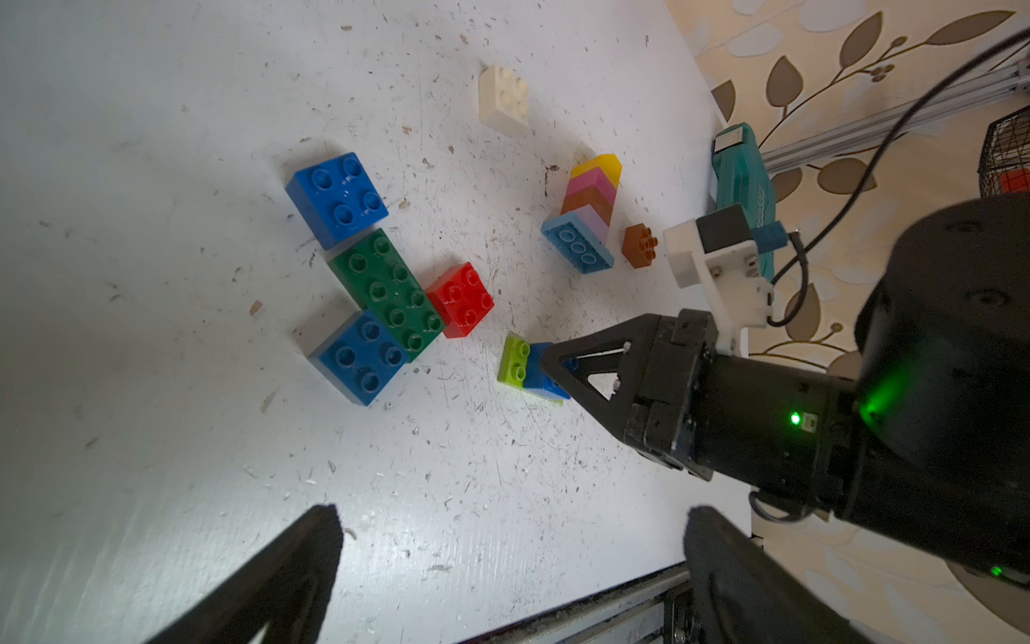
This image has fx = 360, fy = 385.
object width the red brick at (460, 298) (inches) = 1.3
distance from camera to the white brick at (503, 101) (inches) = 9.8
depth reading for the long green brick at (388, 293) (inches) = 7.5
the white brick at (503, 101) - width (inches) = 1.4
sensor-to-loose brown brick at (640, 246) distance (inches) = 14.8
